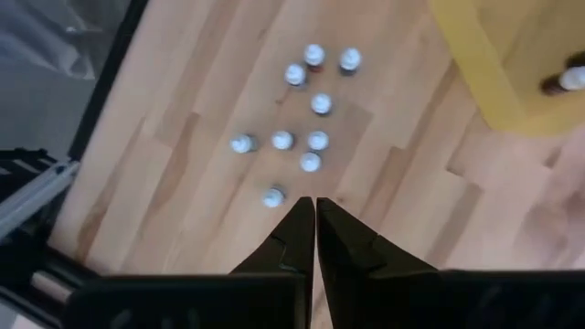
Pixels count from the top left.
I want to know how far the point at column 232, row 228 is from the camera.
A) 6.2 in
B) 26.2 in
C) 12.7 in
C

I want to know how far the point at column 272, row 217 is from the camera.
A) 12.5 in
B) 6.3 in
C) 8.9 in
A

I want to know how far the point at column 123, row 65 is from the camera.
A) 25.7 in
B) 13.0 in
C) 50.7 in
D) 100.0 in
B

I want to know how far the point at column 122, row 129 is from the camera.
A) 13.2 in
B) 6.9 in
A

I want to know how far the point at column 248, row 135 is from the camera.
A) 22.9 in
B) 12.5 in
B

I want to know how far the point at column 127, row 142 is from the camera.
A) 13.2 in
B) 6.7 in
A

Estimate how far from the lens the point at column 186, row 46 is.
A) 8.3 in
B) 12.7 in
B

